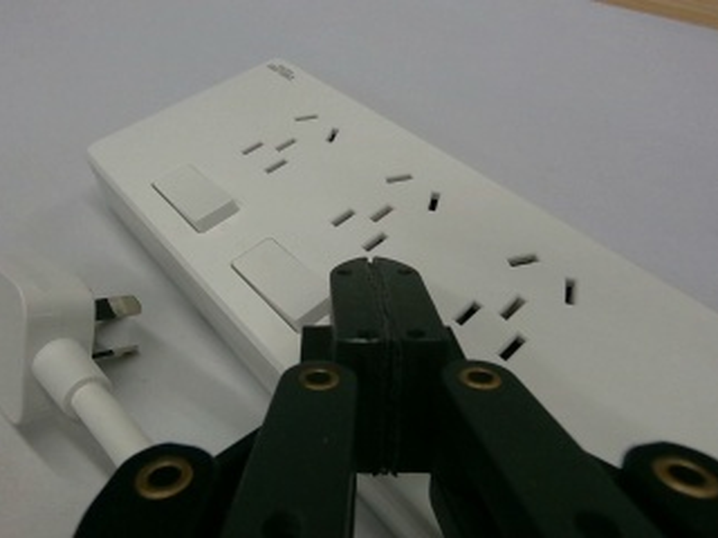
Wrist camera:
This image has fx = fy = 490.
the rocker switch at (283, 279) distance from viewpoint	122 mm
nearer the camera, the spot at pixel (339, 353) or the spot at pixel (685, 249)	The spot at pixel (339, 353)
the spot at pixel (54, 489) camera distance	113 mm
